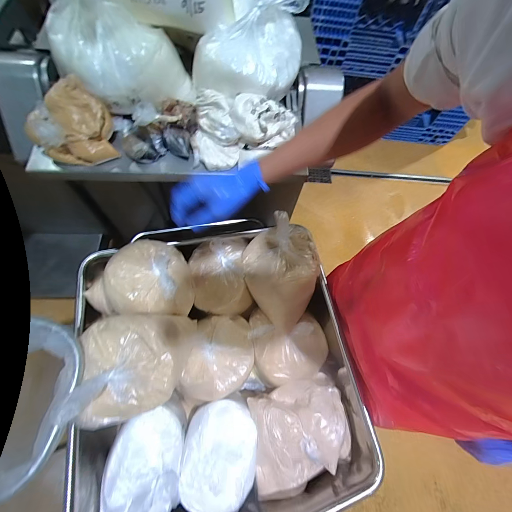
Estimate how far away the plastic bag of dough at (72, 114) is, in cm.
54.7
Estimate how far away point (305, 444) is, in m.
0.654
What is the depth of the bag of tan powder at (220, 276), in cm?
80.9
